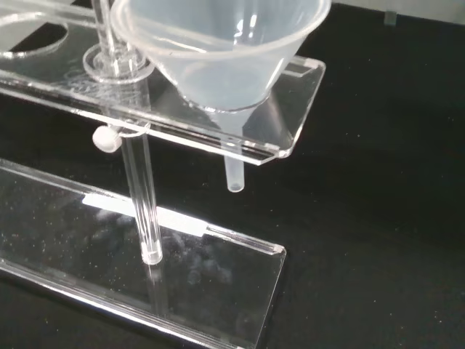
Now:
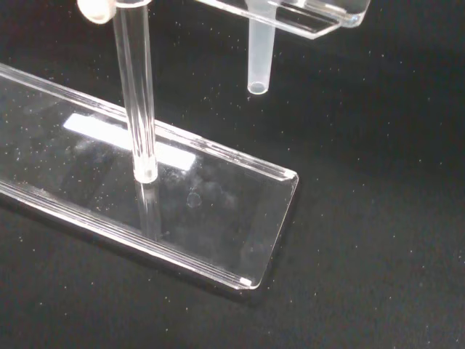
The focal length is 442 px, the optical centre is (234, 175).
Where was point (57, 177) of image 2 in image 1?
[77, 264]
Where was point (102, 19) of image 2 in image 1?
[111, 149]
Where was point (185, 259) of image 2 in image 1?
[188, 332]
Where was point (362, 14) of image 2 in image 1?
[290, 149]
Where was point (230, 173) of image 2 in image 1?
[226, 250]
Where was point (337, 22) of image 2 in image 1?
[273, 154]
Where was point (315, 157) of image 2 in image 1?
[301, 231]
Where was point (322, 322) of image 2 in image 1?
out of view
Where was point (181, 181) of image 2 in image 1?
[183, 261]
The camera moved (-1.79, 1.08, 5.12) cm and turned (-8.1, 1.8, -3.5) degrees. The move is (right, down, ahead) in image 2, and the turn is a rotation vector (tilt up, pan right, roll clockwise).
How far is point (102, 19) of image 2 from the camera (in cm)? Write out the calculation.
In image 1: (111, 149)
Lens distortion: small
Without the rotation = (111, 149) rotated by (8.1, -1.8, 3.5) degrees = (97, 77)
Parallax in y = 77 - 19 = 58 px
Pixels from centre = 77 - 175 = -98 px
Depth = (focal length * move down - pixels from centre * move ahead) / parallax = (442 * 1.08 - (-98) * 5.12) / 58 = (477.36 - (-501.76)) / 58 = 979.12 / 58 = 16.9 cm
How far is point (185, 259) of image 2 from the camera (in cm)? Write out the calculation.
In image 1: (188, 332)
Lens distortion: small
Without the rotation = (188, 332) rotated by (8.1, -1.8, 3.5) degrees = (169, 262)
Parallax in x = 169 - 185 = -16 px
Pixels from centre = 169 - 234 = -65 px
Depth = (focal length * move right - pixels from centre * move ahead) / parallax = (442 * (-1.79) - (-65) * 5.12) / (-16) = (-791.18 - (-332.8)) / (-16) = -458.38 / (-16) = 28.6 cm
